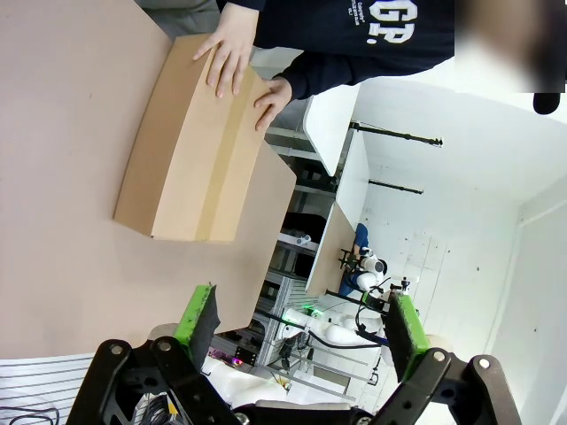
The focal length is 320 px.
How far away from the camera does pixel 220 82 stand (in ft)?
1.649

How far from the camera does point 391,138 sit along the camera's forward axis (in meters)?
2.614

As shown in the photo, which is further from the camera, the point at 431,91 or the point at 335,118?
the point at 431,91

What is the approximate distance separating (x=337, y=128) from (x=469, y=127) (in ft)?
3.772

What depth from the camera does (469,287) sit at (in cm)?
278.1

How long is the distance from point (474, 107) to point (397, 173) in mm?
1532

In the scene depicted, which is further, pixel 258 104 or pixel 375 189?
pixel 375 189

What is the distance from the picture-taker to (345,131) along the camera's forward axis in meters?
1.704

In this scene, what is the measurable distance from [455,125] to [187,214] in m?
2.171

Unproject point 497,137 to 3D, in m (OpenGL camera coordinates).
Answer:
(1.566, 0.585, -1.957)

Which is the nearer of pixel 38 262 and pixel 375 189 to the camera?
pixel 38 262

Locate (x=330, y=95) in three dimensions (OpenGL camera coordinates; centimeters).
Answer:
(20.9, 55.1, -137.4)

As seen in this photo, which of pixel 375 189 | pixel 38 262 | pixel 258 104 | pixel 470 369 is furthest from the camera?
pixel 375 189

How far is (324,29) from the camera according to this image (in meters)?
0.557

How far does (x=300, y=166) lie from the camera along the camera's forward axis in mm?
3200

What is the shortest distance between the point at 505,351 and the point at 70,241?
304.8 centimetres

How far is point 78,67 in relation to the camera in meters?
0.363

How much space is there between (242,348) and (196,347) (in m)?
2.015

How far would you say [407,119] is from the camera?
2.214 metres

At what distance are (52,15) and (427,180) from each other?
341.2 cm

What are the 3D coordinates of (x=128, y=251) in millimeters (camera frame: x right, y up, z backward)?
(-292, -64, -555)

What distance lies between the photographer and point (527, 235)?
2.500 meters

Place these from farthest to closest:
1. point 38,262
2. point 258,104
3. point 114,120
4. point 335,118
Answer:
1. point 335,118
2. point 258,104
3. point 114,120
4. point 38,262
